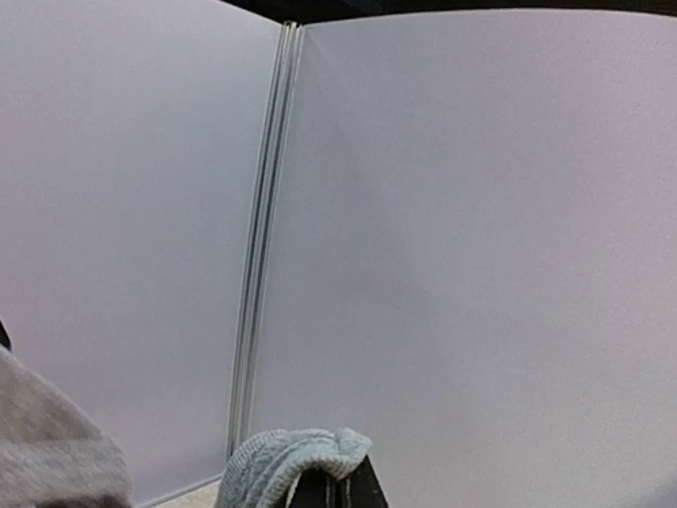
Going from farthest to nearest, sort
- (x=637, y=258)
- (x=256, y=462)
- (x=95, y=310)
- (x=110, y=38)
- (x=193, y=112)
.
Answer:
(x=193, y=112) → (x=95, y=310) → (x=110, y=38) → (x=637, y=258) → (x=256, y=462)

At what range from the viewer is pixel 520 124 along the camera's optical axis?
22.37 inches

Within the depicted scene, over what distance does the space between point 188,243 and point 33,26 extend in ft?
1.437

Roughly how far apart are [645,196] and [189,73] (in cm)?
68.9

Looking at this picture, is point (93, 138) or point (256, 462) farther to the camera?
point (93, 138)

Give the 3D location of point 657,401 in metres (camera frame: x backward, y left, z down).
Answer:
(-0.460, -0.395, 0.189)

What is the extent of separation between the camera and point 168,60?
0.648 metres

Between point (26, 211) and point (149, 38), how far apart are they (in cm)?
31.7

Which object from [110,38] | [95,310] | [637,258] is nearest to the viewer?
[637,258]

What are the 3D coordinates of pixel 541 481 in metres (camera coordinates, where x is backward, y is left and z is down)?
(-0.553, -0.283, 0.322)

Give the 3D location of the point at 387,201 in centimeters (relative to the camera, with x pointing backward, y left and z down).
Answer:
(-70.7, -7.5, -8.0)

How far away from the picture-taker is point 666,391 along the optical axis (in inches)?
17.82

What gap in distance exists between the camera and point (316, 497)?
73 millimetres

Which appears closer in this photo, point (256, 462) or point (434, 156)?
point (256, 462)

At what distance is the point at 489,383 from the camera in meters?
0.606

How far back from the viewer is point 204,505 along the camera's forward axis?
2.602ft

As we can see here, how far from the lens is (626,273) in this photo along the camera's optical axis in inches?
19.26

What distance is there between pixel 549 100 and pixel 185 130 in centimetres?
55.4

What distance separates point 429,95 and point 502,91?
0.116 m

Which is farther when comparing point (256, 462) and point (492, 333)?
point (492, 333)

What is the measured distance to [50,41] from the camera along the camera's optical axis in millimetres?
497

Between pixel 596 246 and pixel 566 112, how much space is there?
0.574 feet

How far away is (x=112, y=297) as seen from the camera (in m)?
0.674
